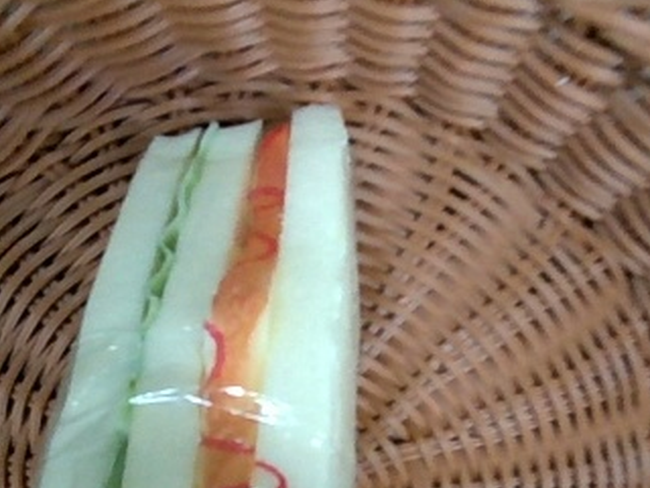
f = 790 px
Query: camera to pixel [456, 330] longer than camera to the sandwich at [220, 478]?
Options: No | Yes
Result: Yes
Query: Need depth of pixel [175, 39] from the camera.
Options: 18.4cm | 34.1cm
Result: 18.4cm
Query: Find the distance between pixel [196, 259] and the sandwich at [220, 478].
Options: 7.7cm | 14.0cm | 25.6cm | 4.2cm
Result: 4.2cm
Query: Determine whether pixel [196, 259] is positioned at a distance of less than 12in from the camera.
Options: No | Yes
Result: Yes
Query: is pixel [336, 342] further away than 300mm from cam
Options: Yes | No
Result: No
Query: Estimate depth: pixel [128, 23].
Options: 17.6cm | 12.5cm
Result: 17.6cm
